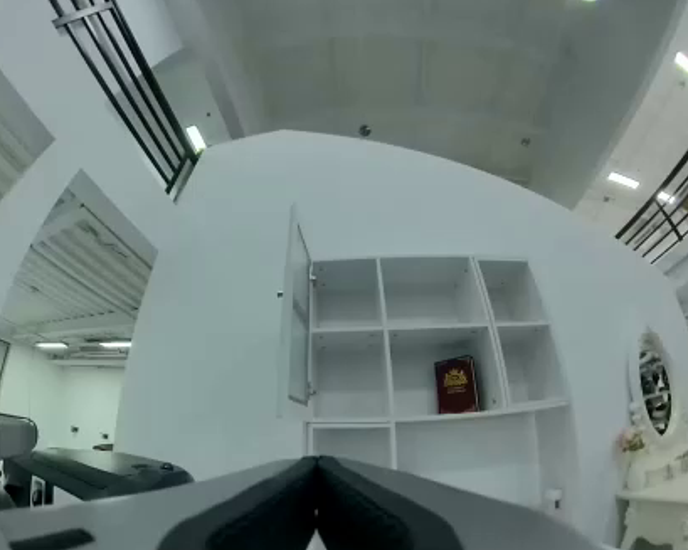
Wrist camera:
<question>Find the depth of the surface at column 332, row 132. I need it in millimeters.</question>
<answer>4891mm</answer>
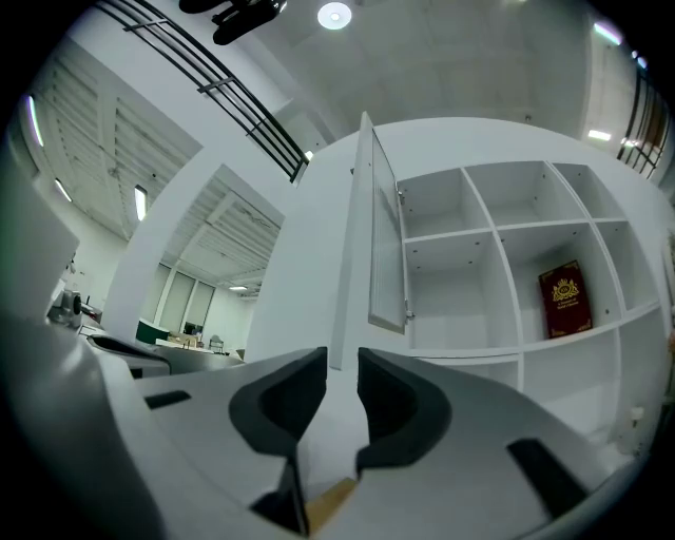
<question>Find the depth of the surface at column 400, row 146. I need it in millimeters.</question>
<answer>1195mm</answer>
